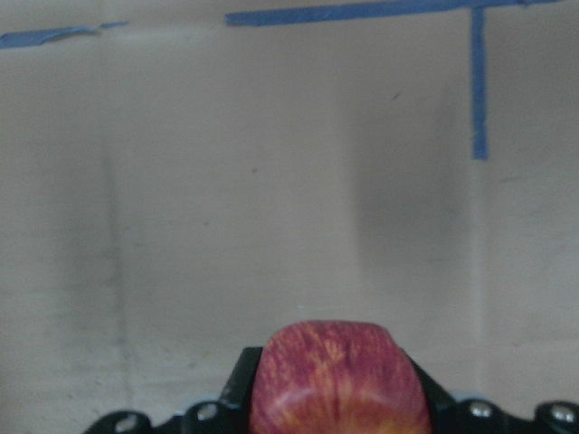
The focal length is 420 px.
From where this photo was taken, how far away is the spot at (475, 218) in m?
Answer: I'd estimate 0.282 meters.
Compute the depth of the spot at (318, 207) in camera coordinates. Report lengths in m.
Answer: That's 0.280 meters.
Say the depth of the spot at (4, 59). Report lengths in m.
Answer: Maybe 0.271 meters.
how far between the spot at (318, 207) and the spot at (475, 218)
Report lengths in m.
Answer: 0.106 meters or so.
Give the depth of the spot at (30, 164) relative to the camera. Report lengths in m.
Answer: The depth is 0.275 meters.
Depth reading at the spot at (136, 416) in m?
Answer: Its depth is about 0.105 meters.
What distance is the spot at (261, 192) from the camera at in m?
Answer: That's 0.279 meters.
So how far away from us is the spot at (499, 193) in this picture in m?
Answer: About 0.281 meters.
